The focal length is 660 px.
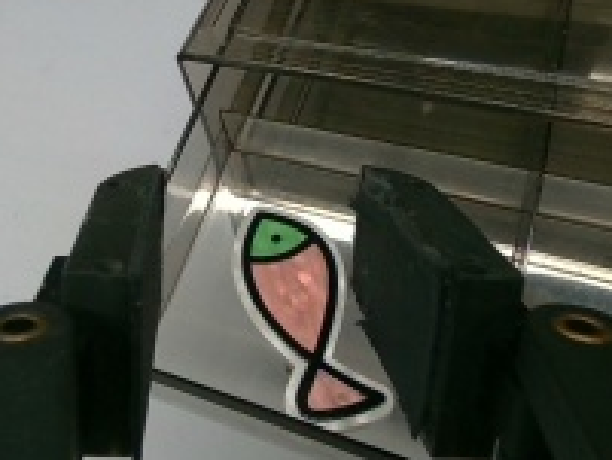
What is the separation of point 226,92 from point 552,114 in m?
0.07

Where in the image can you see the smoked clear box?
[531,44]

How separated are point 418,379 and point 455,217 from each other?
0.02 m

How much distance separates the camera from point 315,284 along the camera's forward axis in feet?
0.47

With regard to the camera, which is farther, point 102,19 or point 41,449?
point 102,19

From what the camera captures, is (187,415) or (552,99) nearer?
(552,99)

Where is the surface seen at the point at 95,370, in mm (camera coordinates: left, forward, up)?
(24, 74, -16)

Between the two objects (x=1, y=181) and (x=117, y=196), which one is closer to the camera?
(x=117, y=196)

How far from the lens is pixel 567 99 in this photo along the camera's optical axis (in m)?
0.13

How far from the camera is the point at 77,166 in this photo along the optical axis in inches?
10.24

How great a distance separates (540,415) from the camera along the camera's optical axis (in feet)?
0.24

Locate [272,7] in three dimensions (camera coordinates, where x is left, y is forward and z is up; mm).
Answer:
(9, 169, 58)

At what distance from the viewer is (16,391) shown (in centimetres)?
5.9

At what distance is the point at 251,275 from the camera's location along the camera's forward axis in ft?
0.48

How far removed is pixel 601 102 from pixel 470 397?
77 millimetres

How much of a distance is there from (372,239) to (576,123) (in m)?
0.06

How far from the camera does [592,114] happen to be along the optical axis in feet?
0.44

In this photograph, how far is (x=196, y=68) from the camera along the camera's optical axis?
14.5cm
